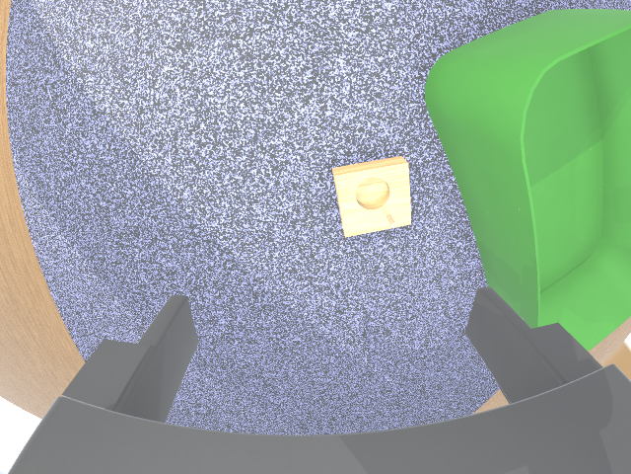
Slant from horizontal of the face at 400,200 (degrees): 0
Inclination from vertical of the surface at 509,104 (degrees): 0
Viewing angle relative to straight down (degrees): 32
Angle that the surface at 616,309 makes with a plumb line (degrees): 0
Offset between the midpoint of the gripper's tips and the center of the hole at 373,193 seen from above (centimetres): 5.1
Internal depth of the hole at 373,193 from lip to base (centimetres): 0.9
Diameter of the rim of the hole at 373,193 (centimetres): 3.0
